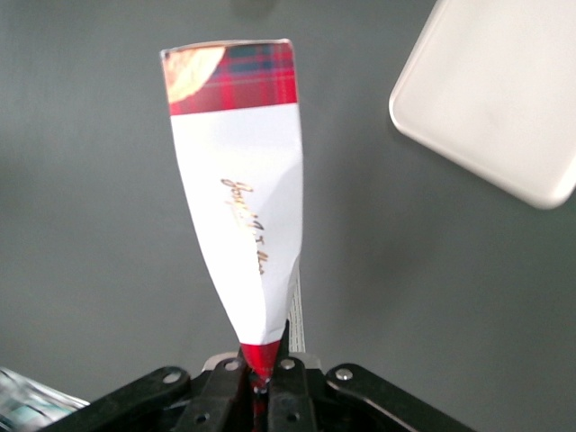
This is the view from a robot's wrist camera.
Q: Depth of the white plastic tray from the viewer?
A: 0.446 m
